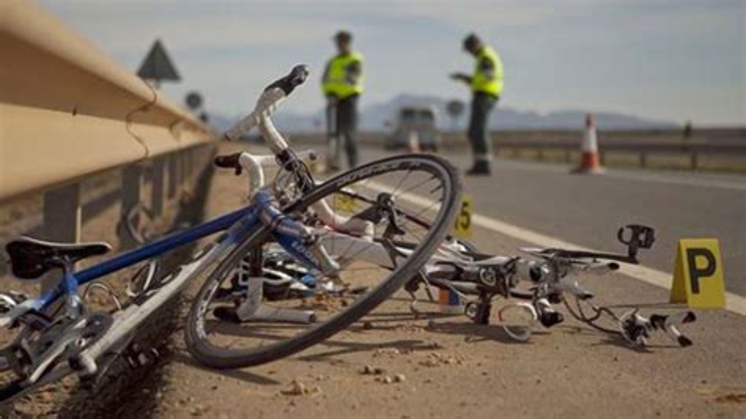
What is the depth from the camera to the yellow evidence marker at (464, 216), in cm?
492.2
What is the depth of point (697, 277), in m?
3.750
